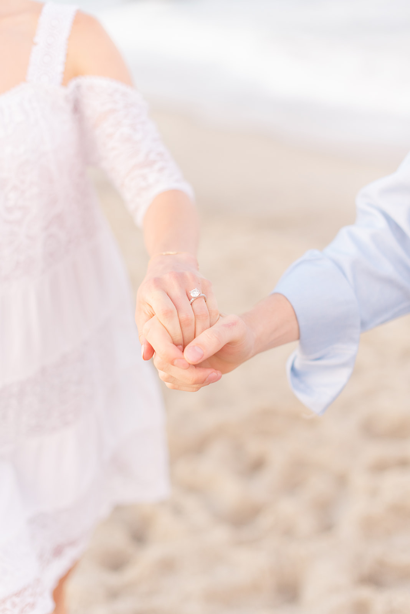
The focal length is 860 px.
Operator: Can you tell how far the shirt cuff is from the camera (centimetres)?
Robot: The shirt cuff sits about 93.8 cm away.
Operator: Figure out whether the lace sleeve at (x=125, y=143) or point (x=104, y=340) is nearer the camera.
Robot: The nearer one is the lace sleeve at (x=125, y=143).
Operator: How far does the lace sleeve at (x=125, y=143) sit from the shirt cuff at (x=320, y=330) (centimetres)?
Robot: roughly 31.9 cm
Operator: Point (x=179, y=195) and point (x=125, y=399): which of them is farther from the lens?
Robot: Point (x=125, y=399) sits farther back.
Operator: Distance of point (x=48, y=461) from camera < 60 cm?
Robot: No
